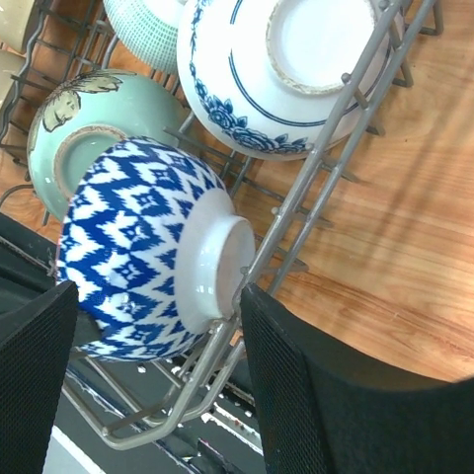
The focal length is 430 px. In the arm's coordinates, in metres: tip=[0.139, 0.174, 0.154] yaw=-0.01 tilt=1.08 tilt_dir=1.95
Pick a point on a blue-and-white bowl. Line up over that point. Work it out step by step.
Blue-and-white bowl: pixel (156, 241)
Spot straight below the gripper: (207, 288)
Gap right in the image ~ -0.011 m
Gap up in the image ~ 0.019 m
Image right, in the arm's axes = (cos(yaw), sin(yaw)) = (cos(-0.01), sin(-0.01)) = (1.000, -0.010)
Image up, in the arm's axes = (-sin(yaw), cos(yaw)) = (0.010, 1.000)
Move = gap right * image right + gap up * image up = -0.011 * (1.000, -0.010) + 0.019 * (0.010, 1.000) = (-0.011, 0.019) m
New position = tip + move = (0.139, 0.174) + (-0.011, 0.019) = (0.128, 0.193) m
Length of the move = sqrt((-0.011)**2 + 0.019**2) = 0.022 m
Lined up already (within 0.02 m)? 0.022 >= 0.02, so no
